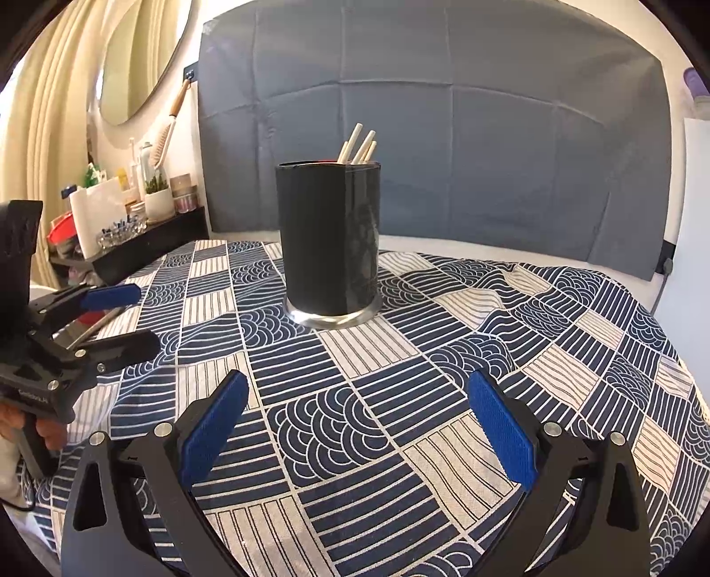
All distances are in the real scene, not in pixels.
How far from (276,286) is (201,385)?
0.19 m

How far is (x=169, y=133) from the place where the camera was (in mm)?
432

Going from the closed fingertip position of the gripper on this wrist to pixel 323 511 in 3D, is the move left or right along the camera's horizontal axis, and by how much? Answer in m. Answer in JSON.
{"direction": "left", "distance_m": 0.019}

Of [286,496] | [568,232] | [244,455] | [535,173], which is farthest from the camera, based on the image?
[568,232]

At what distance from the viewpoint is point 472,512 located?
0.368ft

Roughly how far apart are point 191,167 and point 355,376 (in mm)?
671

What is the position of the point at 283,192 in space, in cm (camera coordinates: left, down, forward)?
(6.6, -9.5, 23.5)

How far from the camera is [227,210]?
59.9 centimetres

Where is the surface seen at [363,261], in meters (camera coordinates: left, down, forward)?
(-0.009, -0.034, 0.268)

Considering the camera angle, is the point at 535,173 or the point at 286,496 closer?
the point at 286,496

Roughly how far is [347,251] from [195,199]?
0.56m

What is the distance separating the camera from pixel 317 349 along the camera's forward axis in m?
0.25

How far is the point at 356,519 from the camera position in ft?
0.38

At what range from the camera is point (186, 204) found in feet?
1.85

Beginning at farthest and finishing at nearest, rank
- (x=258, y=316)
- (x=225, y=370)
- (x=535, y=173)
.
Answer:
(x=535, y=173)
(x=258, y=316)
(x=225, y=370)

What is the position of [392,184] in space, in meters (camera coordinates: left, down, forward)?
(-0.070, -0.208, 0.478)

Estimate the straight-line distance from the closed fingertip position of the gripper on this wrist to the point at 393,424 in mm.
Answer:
79

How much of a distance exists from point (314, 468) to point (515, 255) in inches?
19.37

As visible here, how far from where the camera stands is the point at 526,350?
0.24 metres

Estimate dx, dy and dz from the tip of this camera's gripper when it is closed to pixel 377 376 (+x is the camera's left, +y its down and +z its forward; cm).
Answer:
(-1.8, 3.1, 9.2)

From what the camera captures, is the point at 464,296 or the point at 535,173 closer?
the point at 464,296

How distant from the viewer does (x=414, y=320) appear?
292 mm

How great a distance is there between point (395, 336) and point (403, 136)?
366 mm

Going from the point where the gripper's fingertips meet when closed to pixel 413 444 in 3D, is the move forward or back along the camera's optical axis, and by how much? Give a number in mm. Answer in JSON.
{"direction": "forward", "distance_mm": 33}

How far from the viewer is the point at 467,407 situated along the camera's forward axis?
18.6 centimetres

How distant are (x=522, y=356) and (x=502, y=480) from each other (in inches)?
5.49

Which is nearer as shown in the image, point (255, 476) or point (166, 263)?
point (255, 476)
